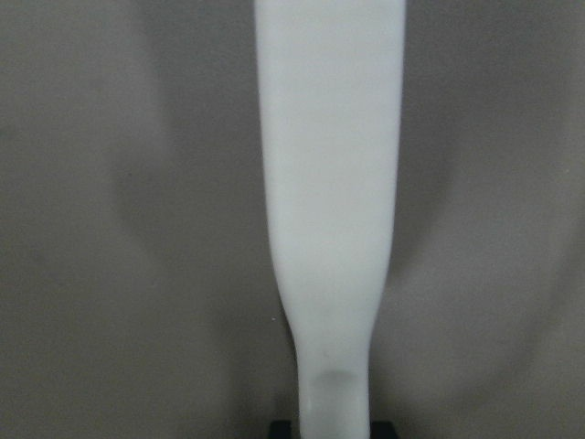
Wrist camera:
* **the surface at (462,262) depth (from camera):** 19 cm
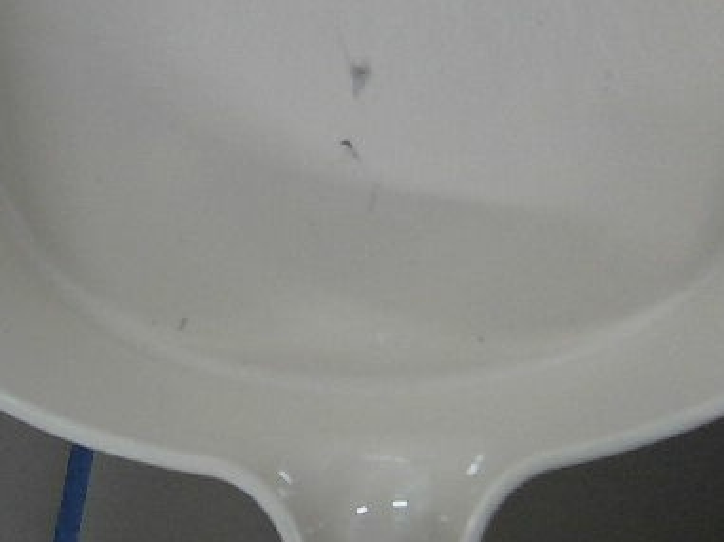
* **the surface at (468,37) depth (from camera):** 20 cm
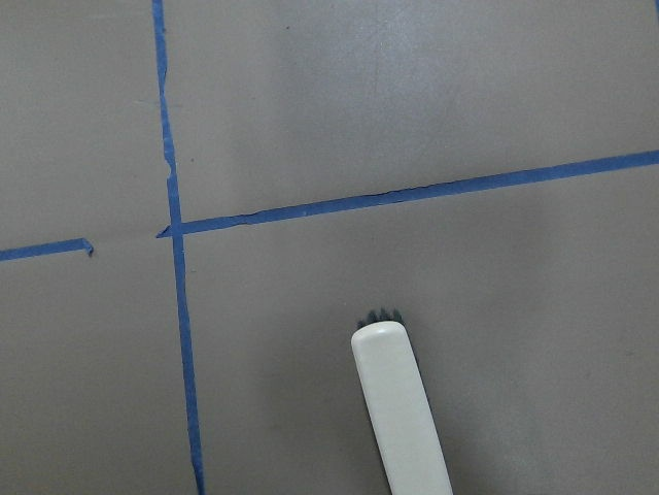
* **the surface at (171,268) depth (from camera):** 41 cm
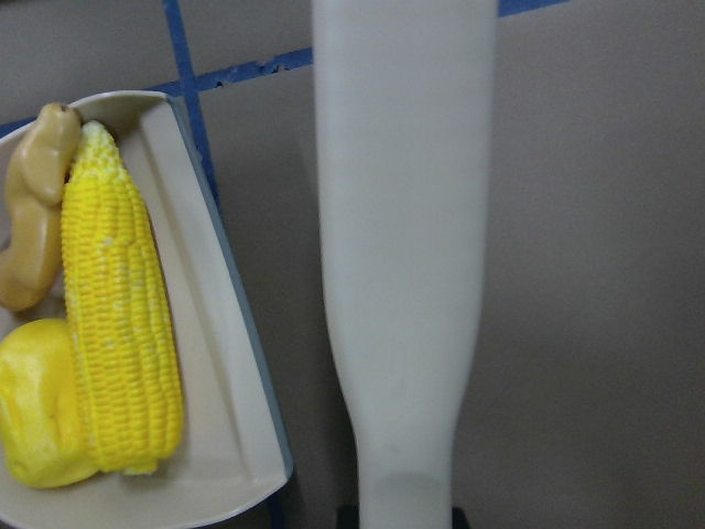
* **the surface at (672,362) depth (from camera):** 31 cm
